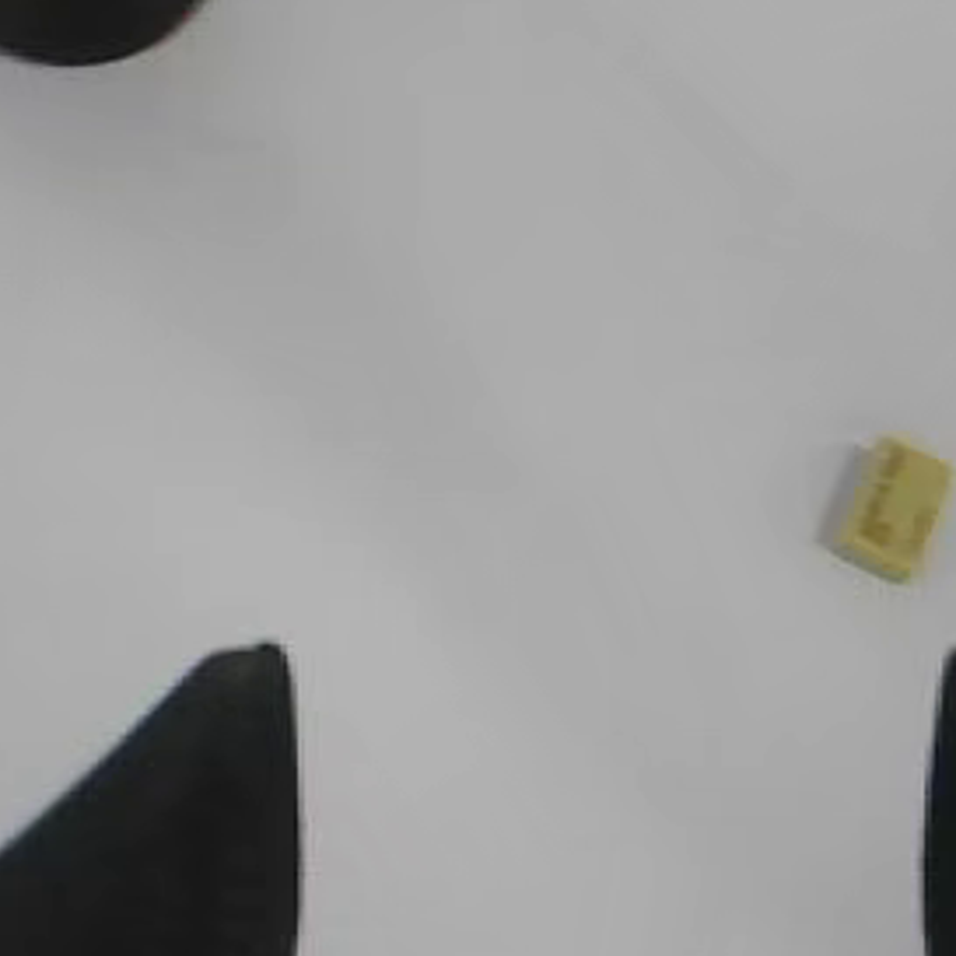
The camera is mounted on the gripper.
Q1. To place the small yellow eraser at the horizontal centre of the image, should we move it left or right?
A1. left

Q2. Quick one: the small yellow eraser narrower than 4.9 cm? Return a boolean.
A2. True

